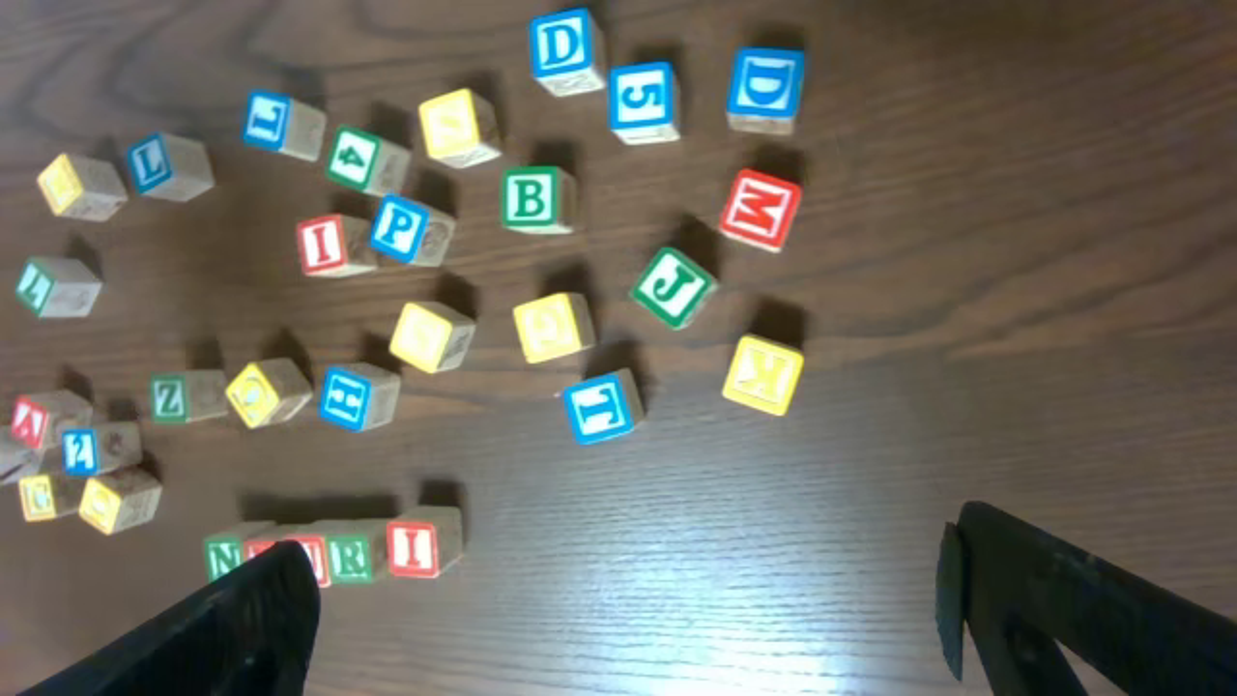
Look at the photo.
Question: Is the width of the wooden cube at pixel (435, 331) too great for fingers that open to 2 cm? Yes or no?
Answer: Yes

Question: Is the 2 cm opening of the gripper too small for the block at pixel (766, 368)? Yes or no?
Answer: Yes

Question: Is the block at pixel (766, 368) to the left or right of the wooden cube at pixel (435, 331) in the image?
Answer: Right

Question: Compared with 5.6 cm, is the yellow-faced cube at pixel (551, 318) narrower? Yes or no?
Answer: Yes

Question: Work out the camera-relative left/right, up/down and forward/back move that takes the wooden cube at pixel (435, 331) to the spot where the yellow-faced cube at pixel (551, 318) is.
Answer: Right 6.4 cm; up 0.6 cm; back 1.8 cm

